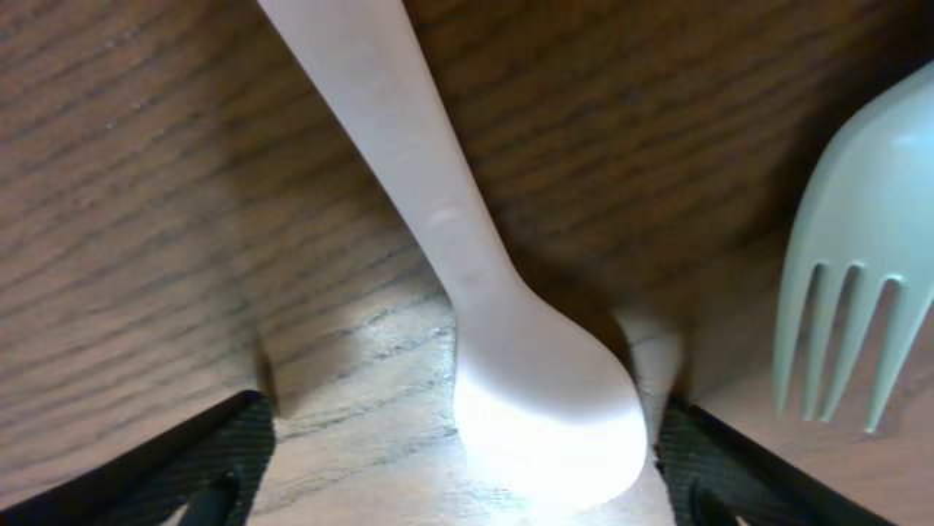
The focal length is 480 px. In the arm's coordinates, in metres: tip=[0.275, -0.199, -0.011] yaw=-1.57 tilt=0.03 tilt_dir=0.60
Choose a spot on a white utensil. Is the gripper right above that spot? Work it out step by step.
White utensil: at (864, 224)
Where the gripper would land: (461, 435)
Offset right in the picture ≈ 0.062 m
Offset up in the picture ≈ 0.047 m
Picture right, in the arm's axes = (cos(yaw), sin(yaw)) = (cos(-1.57), sin(-1.57)) = (0.001, -1.000)
Picture up, in the arm's axes = (-sin(yaw), cos(yaw)) = (1.000, 0.001)
Move = offset right * picture right + offset up * picture up = 0.062 * (0.001, -1.000) + 0.047 * (1.000, 0.001) = (0.047, -0.062) m
Target = tip + move = (0.275, -0.199) + (0.047, -0.062) = (0.322, -0.261) m
Length of the move = sqrt(0.047^2 + (-0.062)^2) = 0.078 m
Lined up (within 0.02 m)? 0.078 >= 0.02, so no
